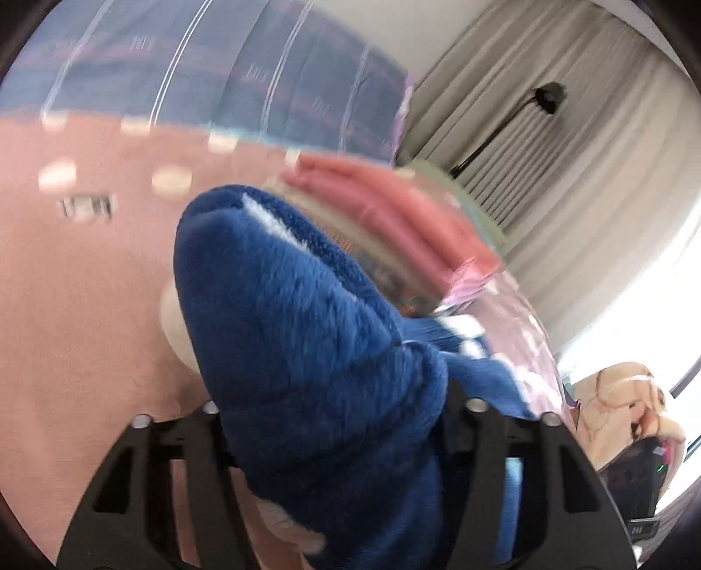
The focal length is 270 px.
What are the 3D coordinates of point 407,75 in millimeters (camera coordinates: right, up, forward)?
(273, 962, 933)

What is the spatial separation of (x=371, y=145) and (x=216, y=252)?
3.386 feet

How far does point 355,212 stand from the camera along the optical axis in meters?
0.269

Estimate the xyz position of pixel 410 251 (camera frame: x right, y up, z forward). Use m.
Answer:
(0.056, 0.030, 0.232)

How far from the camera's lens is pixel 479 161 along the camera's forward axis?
1.052 metres

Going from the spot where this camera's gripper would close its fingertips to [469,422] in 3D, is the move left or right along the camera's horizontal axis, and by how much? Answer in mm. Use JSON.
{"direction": "right", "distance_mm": 39}

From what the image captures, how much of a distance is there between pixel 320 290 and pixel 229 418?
49mm

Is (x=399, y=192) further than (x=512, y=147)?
No

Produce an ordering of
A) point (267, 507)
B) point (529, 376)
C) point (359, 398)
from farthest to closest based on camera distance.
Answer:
point (529, 376)
point (267, 507)
point (359, 398)

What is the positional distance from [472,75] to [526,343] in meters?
1.360

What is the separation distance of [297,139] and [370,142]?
0.351m

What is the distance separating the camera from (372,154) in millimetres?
961

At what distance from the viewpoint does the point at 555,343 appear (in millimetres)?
980

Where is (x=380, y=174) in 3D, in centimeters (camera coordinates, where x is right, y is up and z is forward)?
(3.5, 11.7, 26.4)

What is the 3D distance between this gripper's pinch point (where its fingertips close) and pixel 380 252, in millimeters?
147

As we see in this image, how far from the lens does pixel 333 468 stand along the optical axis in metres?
0.065

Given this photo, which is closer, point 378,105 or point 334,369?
point 334,369

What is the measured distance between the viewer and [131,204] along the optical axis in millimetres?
174

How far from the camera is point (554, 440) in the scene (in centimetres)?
5.2

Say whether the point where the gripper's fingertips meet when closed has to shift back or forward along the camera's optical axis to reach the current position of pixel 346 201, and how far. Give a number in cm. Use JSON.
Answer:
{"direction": "forward", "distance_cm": 14.5}

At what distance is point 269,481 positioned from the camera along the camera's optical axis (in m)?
0.065

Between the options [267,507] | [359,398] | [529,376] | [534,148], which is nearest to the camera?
[359,398]

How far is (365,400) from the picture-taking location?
0.235 feet

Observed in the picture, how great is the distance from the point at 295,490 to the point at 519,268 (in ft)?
4.196

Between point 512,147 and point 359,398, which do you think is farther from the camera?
point 512,147

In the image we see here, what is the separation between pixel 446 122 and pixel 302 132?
2.779 ft

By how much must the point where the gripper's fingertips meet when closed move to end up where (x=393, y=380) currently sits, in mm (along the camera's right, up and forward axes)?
(14, 7, -54)
